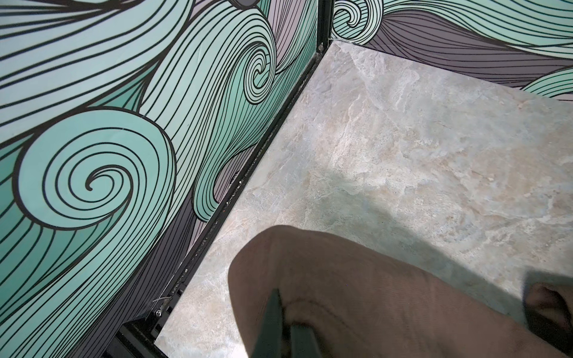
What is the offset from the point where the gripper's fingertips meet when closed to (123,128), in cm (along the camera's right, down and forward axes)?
(-17.3, -10.9, 12.6)

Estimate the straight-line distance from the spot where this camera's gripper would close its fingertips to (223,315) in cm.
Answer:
29.1

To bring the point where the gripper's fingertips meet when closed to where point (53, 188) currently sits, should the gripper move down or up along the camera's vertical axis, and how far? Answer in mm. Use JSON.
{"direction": "up", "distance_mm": 47}

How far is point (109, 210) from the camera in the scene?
0.24 m

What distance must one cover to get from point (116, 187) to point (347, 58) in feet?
1.71

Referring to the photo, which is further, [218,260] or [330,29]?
[330,29]

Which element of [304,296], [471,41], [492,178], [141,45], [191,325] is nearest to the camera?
[304,296]

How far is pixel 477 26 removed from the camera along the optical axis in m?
0.39

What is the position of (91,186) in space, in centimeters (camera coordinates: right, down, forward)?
(-20.5, 0.2, 21.5)

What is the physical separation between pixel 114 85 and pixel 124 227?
6.62 inches

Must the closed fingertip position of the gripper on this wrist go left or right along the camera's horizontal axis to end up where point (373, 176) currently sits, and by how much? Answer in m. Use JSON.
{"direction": "right", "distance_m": 0.173}

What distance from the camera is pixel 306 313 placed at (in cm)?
7.7

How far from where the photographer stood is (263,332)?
0.222 feet

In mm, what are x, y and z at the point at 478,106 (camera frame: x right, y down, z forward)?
(397, -148, 405)

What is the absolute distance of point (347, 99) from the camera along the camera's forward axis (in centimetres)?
44.6

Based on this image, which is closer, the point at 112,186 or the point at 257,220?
the point at 112,186

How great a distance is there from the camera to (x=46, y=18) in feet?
0.48

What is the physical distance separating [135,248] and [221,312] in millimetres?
163

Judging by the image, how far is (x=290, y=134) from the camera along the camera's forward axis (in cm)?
43.1

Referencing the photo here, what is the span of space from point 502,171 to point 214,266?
0.54m

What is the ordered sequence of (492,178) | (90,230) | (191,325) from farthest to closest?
(492,178) > (191,325) > (90,230)

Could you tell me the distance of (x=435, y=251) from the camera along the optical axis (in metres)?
0.32

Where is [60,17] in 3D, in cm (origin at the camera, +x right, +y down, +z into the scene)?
(-16.6, -11.7, 15.0)

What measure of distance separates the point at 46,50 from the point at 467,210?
0.54m

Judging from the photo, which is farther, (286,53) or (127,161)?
(286,53)

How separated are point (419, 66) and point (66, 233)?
2.171ft

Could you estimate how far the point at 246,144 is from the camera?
451 mm
